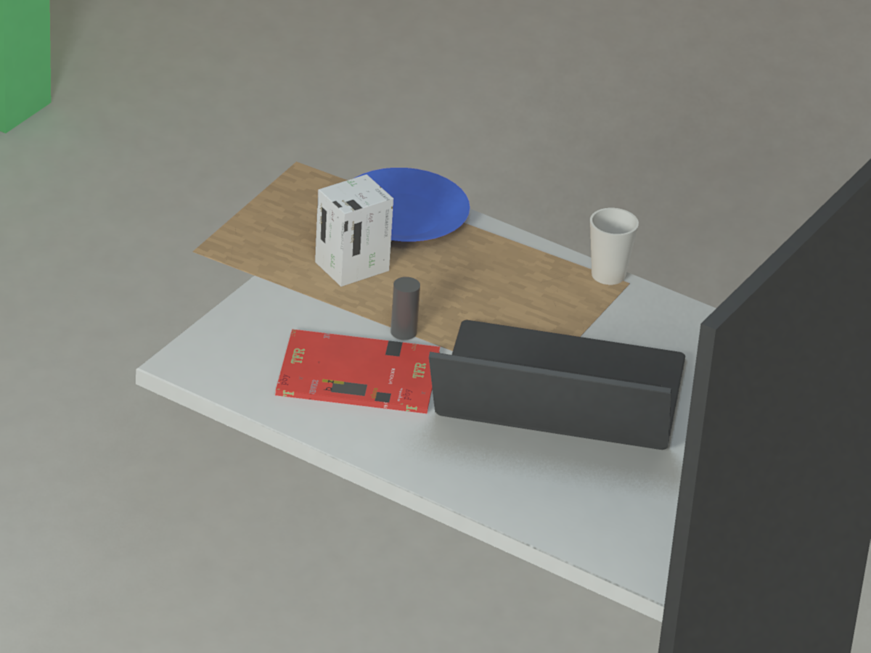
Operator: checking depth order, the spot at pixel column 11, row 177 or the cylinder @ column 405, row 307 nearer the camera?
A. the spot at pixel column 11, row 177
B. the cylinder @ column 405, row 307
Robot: B
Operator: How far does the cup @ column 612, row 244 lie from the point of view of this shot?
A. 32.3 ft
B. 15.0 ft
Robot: B
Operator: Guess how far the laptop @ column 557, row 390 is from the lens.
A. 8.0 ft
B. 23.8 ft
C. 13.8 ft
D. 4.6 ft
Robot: C
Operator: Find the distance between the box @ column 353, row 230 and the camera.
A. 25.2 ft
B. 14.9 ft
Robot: B
